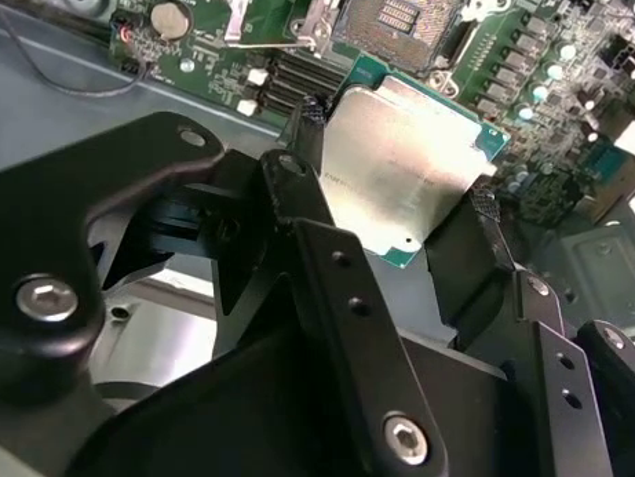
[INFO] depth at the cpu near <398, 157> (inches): 5.6
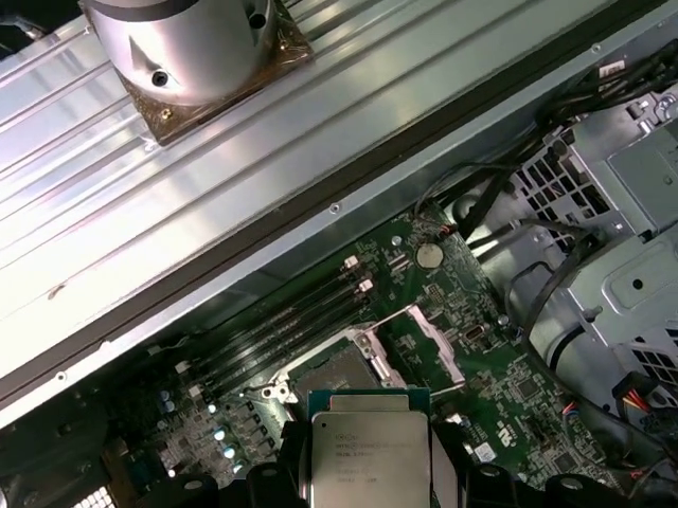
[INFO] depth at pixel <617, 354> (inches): 13.0
